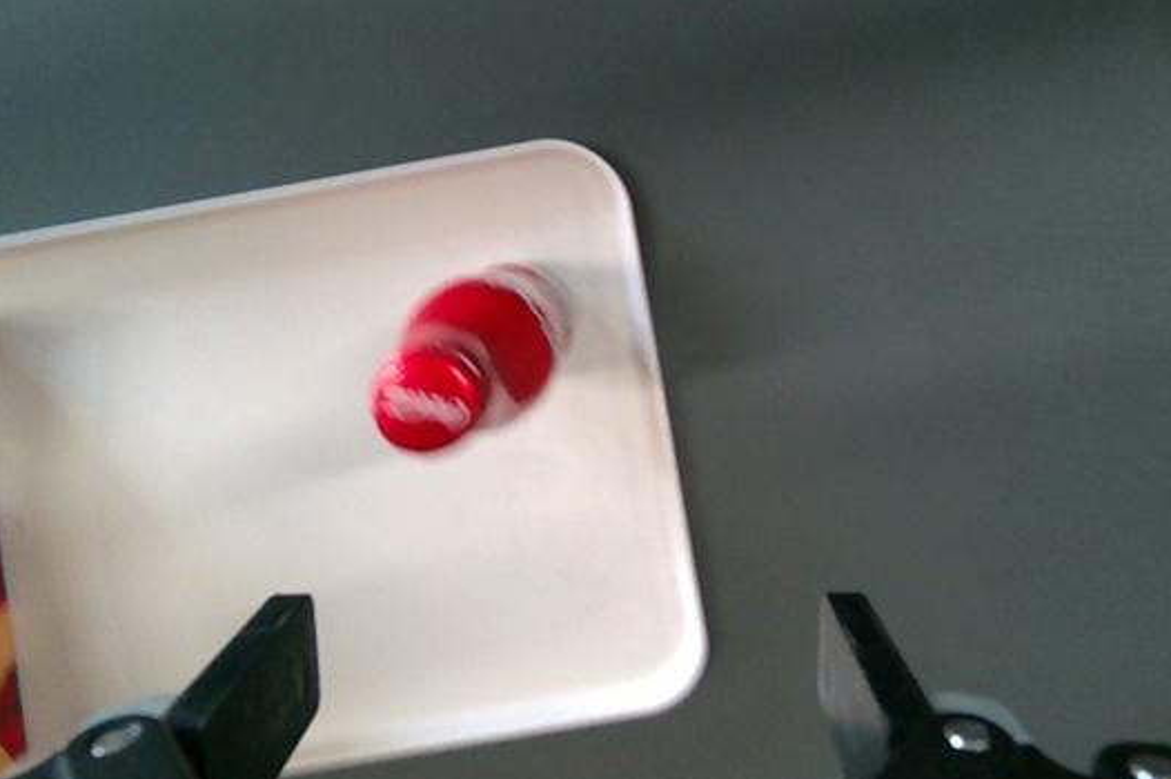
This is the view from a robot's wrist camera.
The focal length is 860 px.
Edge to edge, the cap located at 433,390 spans 3 cm.
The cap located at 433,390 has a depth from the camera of 21 cm.
